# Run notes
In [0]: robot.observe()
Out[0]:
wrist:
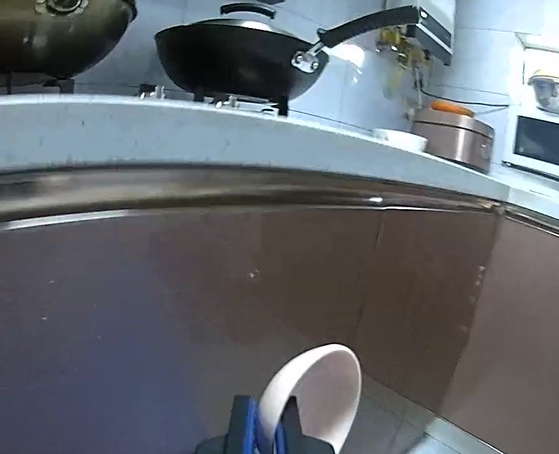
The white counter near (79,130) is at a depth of 22.7 centimetres.
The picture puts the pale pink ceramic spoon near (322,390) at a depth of 11.9 centimetres.
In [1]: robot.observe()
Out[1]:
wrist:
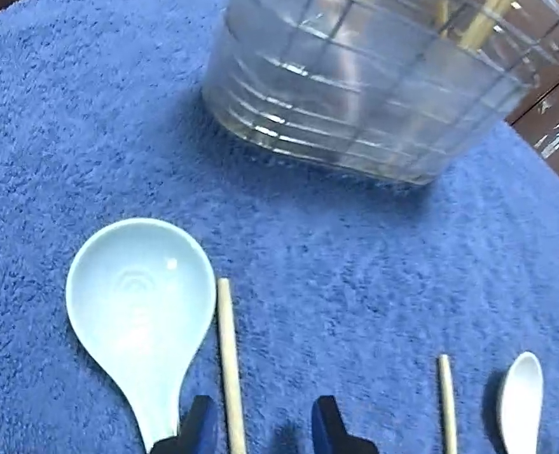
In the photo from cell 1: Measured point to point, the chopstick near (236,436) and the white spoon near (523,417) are 15.1 centimetres apart.
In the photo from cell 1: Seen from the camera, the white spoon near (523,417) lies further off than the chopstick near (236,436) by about 4.0 centimetres.
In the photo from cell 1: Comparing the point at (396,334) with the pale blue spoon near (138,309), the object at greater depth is the point at (396,334).
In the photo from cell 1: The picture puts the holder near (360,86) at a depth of 15.0 centimetres.
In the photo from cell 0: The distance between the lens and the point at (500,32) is 134.0 centimetres.
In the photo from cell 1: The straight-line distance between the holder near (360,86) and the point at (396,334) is 10.8 centimetres.
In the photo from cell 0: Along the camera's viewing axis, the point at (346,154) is 41.1 centimetres out.
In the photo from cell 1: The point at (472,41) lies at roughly 12.6 centimetres from the camera.
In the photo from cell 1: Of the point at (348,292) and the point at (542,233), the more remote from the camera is the point at (542,233).
